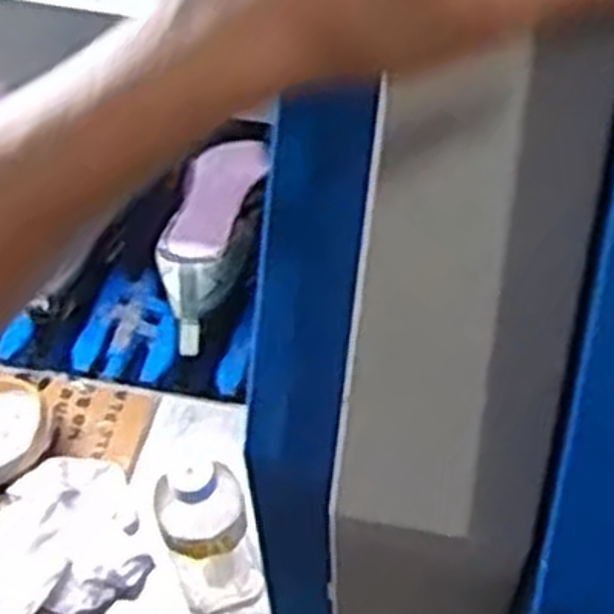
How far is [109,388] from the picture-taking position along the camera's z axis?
38.05 inches

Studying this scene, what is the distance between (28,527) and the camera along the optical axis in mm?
878

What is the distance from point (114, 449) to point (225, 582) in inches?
6.64

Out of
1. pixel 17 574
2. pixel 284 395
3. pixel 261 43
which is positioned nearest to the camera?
pixel 261 43

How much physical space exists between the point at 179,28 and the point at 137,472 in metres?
0.669

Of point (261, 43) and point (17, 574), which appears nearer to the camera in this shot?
point (261, 43)

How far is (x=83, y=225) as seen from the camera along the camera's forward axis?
330mm

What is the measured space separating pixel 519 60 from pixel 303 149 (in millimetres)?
87

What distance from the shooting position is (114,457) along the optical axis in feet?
3.054

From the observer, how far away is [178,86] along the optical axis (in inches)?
11.75

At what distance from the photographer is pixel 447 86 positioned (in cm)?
35.6

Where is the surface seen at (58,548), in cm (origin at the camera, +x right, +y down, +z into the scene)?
(-19.4, 19.1, 86.8)

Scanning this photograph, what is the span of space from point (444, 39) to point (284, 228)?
126 millimetres

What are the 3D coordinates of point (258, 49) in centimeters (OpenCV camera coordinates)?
(-1.3, -7.0, 29.5)

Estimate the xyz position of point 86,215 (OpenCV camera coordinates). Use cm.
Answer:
(-6.4, -2.7, 32.1)

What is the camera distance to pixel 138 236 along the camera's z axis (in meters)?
1.090

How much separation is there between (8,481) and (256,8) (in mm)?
682

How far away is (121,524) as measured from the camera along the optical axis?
88.1cm

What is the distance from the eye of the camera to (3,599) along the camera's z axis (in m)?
0.855

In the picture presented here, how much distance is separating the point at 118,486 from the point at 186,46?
2.201ft

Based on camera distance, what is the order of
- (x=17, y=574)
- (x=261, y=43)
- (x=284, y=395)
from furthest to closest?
(x=17, y=574) → (x=284, y=395) → (x=261, y=43)

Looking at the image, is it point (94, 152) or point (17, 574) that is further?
point (17, 574)
